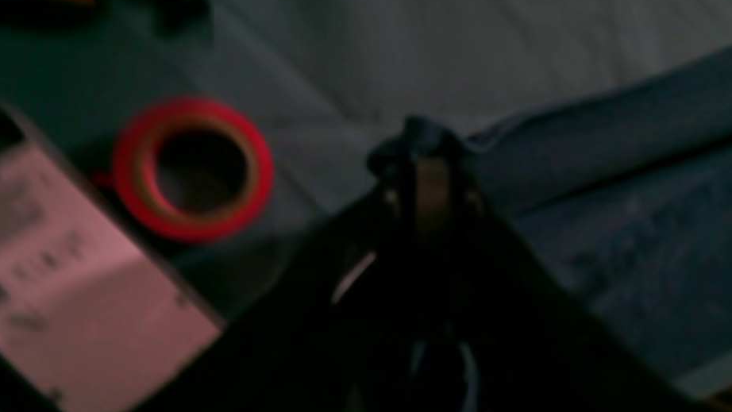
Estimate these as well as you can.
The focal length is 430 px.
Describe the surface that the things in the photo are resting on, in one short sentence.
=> They are on a dark grey-green surface in dim light.
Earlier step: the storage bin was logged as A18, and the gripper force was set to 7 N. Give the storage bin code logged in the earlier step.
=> A18
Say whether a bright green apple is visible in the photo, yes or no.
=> No, there isn't one.
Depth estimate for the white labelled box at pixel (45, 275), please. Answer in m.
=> Approximately 0.138 m.
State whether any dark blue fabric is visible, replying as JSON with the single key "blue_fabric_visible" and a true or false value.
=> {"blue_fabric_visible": true}
